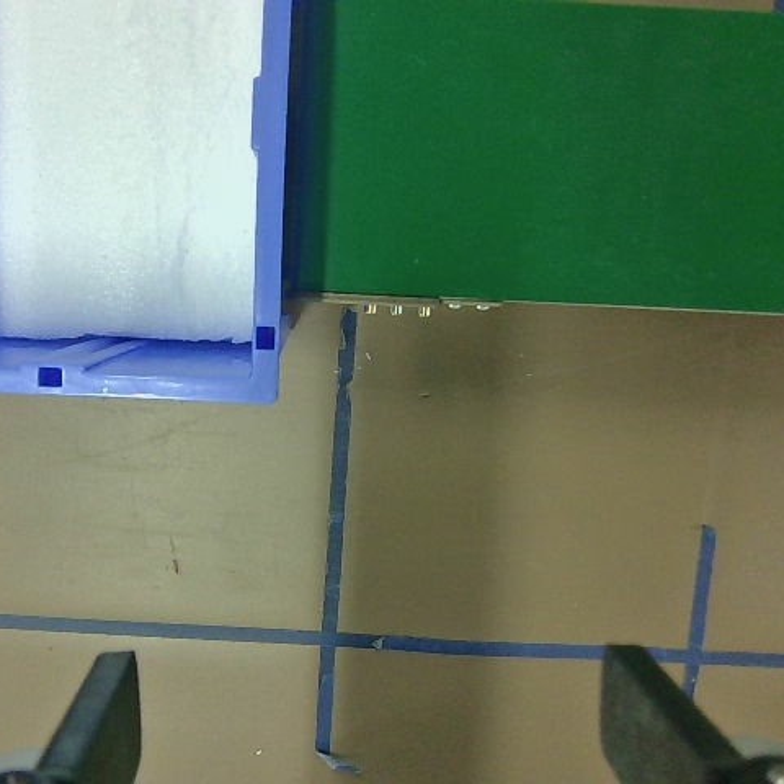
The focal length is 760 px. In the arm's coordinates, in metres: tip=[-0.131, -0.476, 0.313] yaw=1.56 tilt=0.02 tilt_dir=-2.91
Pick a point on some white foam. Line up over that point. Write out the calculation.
White foam: pixel (113, 105)
Spot straight below the gripper: (330, 436)
Gap right in the image ≈ -0.117 m
Gap up in the image ≈ 0.195 m
Image right, in the arm's axes = (cos(yaw), sin(yaw)) = (cos(1.56), sin(1.56)) = (0.011, 1.000)
Image up, in the arm's axes = (-sin(yaw), cos(yaw)) = (-1.000, 0.011)
Move = gap right * image right + gap up * image up = -0.117 * (0.011, 1.000) + 0.195 * (-1.000, 0.011) = (-0.196, -0.115) m
Goal = tip + move = (-0.131, -0.476) + (-0.196, -0.115) = (-0.327, -0.591) m
Distance to move = sqrt((-0.196)^2 + (-0.115)^2) = 0.227 m
Already lined up (within 0.02 m)? 0.227 >= 0.02, so no
